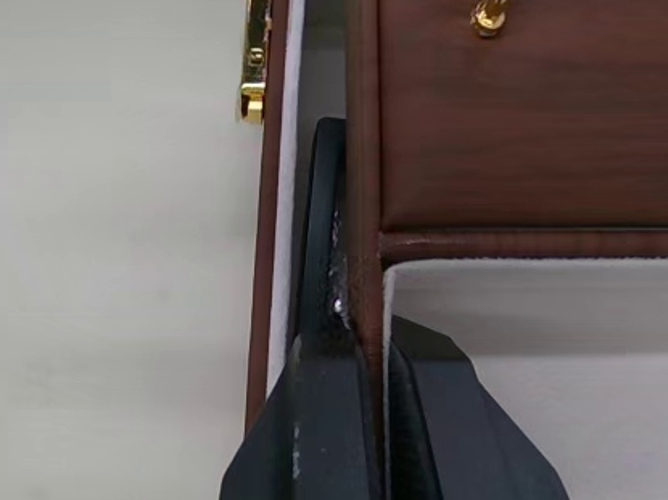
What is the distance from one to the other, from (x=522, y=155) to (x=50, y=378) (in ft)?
0.430

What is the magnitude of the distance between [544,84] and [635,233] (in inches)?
1.01

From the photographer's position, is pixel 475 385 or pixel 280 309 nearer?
pixel 475 385

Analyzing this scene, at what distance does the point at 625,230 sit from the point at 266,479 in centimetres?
5.3

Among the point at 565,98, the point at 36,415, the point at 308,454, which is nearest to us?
the point at 308,454

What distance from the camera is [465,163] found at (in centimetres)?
8.4

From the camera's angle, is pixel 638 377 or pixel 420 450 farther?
pixel 638 377

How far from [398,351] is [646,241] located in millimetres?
33

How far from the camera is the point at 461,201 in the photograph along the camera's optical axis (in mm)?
81

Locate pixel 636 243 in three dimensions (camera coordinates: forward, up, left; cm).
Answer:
(7.8, 0.1, -3.7)

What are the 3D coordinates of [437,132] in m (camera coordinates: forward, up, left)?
(0.086, 0.016, -0.014)

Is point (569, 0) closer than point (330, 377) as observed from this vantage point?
No

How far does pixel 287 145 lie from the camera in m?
0.122

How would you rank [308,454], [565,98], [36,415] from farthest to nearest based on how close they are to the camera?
[36,415], [565,98], [308,454]

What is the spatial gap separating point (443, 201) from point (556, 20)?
3.5 centimetres

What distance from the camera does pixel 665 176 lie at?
0.086 metres

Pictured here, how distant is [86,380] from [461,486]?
126 millimetres

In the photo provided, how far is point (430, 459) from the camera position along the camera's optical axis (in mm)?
63

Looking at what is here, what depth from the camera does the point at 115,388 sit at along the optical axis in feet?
0.526

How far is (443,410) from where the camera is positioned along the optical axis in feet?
0.226

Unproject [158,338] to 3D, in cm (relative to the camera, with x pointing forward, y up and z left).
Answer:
(16.5, -2.4, 4.7)

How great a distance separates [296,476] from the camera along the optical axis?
0.200ft

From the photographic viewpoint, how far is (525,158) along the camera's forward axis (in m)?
0.086
